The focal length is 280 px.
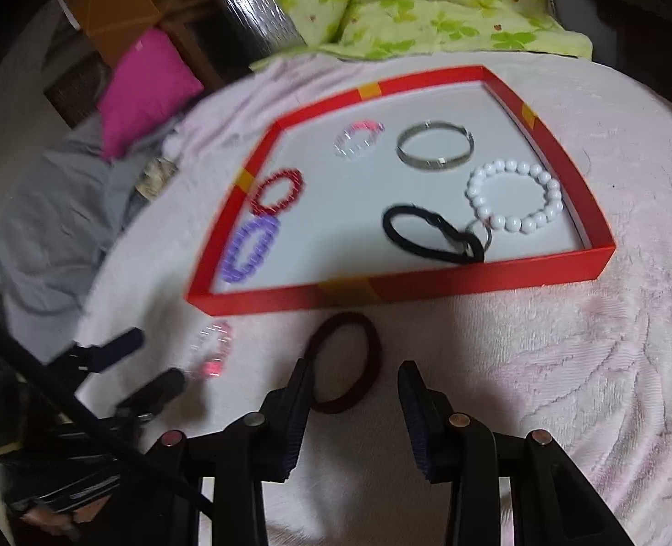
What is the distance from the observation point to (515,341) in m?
0.109

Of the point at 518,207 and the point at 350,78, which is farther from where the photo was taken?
the point at 350,78

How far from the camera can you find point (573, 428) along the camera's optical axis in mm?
74

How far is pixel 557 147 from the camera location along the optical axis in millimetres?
126

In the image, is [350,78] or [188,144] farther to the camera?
[188,144]

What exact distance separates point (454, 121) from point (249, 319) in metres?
0.238

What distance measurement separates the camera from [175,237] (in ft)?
1.064

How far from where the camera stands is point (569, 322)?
100 millimetres

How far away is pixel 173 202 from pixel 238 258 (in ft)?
0.991

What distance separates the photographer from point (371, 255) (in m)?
0.168

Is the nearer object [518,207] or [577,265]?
[577,265]

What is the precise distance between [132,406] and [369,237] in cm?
17.7

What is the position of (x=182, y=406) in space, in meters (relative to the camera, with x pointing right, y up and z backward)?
(-0.119, -0.098, -0.173)

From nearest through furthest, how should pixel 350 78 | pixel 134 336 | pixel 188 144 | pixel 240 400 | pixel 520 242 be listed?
1. pixel 520 242
2. pixel 240 400
3. pixel 134 336
4. pixel 350 78
5. pixel 188 144

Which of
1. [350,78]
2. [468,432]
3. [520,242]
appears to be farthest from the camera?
[350,78]

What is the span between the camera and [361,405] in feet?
0.409

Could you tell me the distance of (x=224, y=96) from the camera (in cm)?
52.2

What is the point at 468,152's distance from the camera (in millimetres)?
180

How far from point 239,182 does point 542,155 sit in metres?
0.267

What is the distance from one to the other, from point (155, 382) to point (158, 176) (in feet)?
2.029

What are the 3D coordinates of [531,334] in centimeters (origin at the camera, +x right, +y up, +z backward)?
(9.1, -2.7, -10.7)

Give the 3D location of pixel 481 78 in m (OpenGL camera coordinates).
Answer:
(0.158, 0.225, -0.230)

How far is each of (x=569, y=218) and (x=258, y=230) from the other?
230mm
